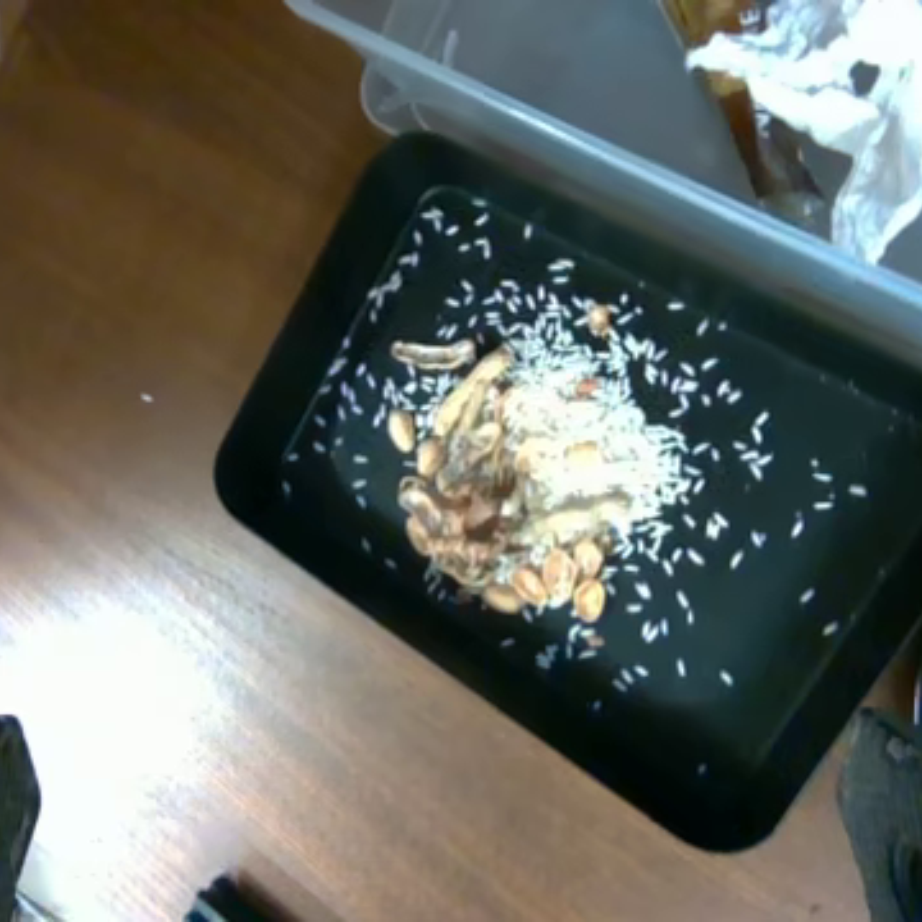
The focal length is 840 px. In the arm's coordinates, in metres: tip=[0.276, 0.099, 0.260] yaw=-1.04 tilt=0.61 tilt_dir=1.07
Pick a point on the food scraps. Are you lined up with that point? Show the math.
Food scraps: pixel (518, 487)
Where the gripper would land if lowered straight down: (658, 579)
Error right in the picture ≈ -0.059 m
Error up in the picture ≈ 0.038 m
Picture right, in the arm's axes = (cos(yaw), sin(yaw)) = (cos(-1.04), sin(-1.04)) = (0.506, -0.862)
Picture up, in the arm's axes = (-sin(yaw), cos(yaw)) = (0.862, 0.506)
Move = error right * picture right + error up * picture up = -0.059 * (0.506, -0.862) + 0.038 * (0.862, 0.506) = (0.003, 0.070) m
Goal = tip + move = (0.276, 0.099) + (0.003, 0.070) = (0.279, 0.169) m
Distance to move = sqrt(0.003^2 + 0.070^2) = 0.070 m
Lined up (within 0.02 m)? 0.070 >= 0.02, so no
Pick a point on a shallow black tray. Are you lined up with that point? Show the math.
Shallow black tray: pixel (828, 669)
Where the gripper would land if lowered straight down: (658, 579)
Error right in the picture ≈ 0.065 m
Error up in the picture ≈ -0.032 m
Picture right, in the arm's axes = (cos(yaw), sin(yaw)) = (cos(-1.04), sin(-1.04)) = (0.506, -0.862)
Picture up, in the arm's axes = (-sin(yaw), cos(yaw)) = (0.862, 0.506)
Move = error right * picture right + error up * picture up = 0.065 * (0.506, -0.862) + (-0.032) * (0.862, 0.506) = (0.005, -0.072) m
Goal = tip + move = (0.276, 0.099) + (0.005, -0.072) = (0.281, 0.027) m
Distance to move = sqrt(0.005^2 + (-0.072)^2) = 0.072 m
Lined up (within 0.02 m)? 0.072 >= 0.02, so no
